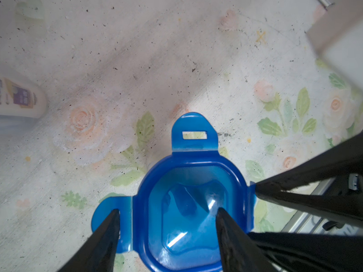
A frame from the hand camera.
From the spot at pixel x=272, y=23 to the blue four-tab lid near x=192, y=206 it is 33.7cm.
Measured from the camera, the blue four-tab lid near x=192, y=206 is 10.5cm away.
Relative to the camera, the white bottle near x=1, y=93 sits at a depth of 13.1cm.
